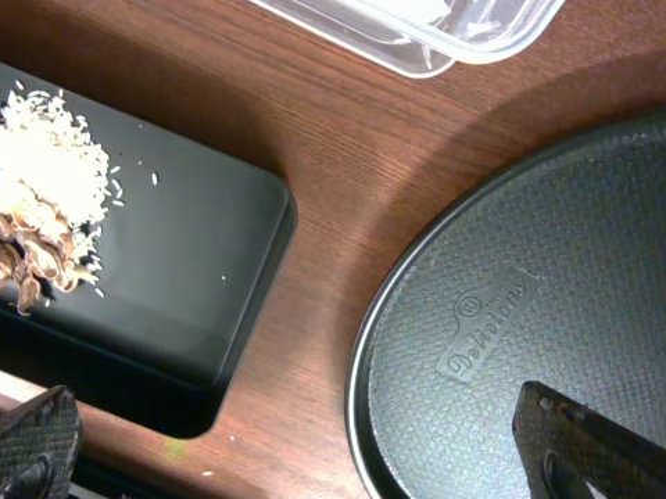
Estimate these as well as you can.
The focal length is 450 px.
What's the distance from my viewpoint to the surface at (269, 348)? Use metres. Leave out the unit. 0.305
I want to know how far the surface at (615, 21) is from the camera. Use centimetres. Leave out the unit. 23.4
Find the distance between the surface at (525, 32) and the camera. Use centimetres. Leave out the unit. 23.3
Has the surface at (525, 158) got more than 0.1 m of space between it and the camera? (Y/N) Y
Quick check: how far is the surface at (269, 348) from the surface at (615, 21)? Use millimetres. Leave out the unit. 268
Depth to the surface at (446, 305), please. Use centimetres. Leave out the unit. 28.5
